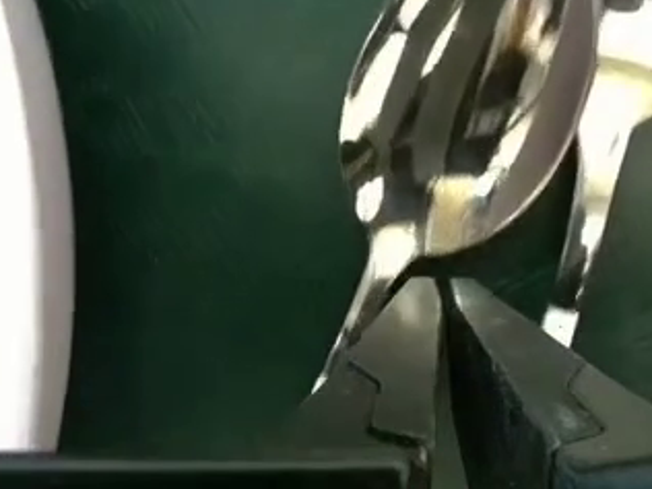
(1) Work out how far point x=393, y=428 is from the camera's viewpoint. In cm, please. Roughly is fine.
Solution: The camera sees point x=393, y=428 at a depth of 6 cm.
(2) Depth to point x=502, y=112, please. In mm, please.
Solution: From where the picture was taken, point x=502, y=112 is about 105 mm away.
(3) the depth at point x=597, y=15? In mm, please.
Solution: Point x=597, y=15 sits 99 mm from the camera.
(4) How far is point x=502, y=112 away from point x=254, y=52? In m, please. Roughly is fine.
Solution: The Euclidean distance from point x=502, y=112 to point x=254, y=52 measures 0.05 m.
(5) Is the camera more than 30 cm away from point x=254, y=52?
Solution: no
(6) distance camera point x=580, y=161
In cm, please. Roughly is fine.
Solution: In this image, the depth of point x=580, y=161 is roughly 11 cm.
